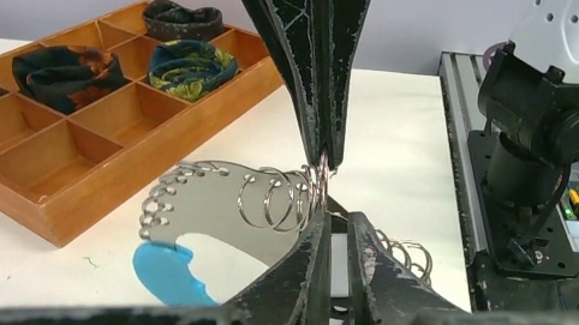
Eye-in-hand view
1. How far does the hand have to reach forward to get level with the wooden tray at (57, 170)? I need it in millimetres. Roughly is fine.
About 202 millimeters along the axis.
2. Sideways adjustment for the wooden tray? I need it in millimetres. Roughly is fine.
276 millimeters to the left, approximately.
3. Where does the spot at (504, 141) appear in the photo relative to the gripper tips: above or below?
In the photo, the spot at (504, 141) is above the gripper tips.
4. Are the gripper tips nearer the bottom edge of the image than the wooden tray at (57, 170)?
Yes.
